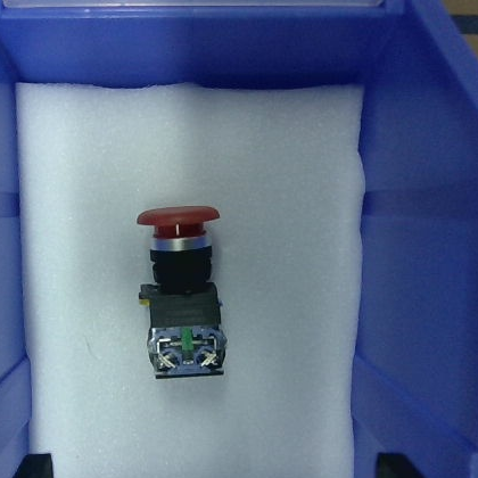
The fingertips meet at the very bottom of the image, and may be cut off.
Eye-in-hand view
### How far are the pincers' tips from the blue bin at pixel (450, 158)?
The blue bin at pixel (450, 158) is 13.1 centimeters away.

